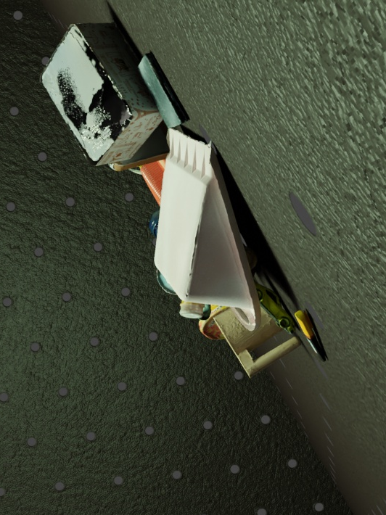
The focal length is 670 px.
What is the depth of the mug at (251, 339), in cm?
111.9
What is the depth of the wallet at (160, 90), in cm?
88.7
